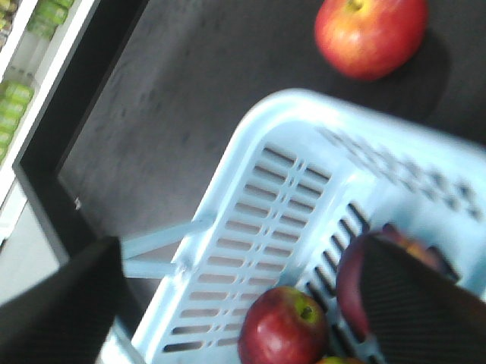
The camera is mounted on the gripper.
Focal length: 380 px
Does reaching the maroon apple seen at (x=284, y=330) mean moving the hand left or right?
The answer is right.
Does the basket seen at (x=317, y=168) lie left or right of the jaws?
Right.
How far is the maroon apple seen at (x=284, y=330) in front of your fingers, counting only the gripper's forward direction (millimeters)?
Approx. 134 mm.
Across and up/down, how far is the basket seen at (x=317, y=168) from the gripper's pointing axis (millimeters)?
In gripper coordinates, pointing the fingers straight at the basket seen at (x=317, y=168) calls for a shift of 70 mm to the right and 51 mm down.
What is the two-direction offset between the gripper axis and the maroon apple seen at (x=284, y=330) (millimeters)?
Go 34 mm to the right and 158 mm down.
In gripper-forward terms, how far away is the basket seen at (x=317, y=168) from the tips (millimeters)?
Roughly 217 mm ahead of the tips.
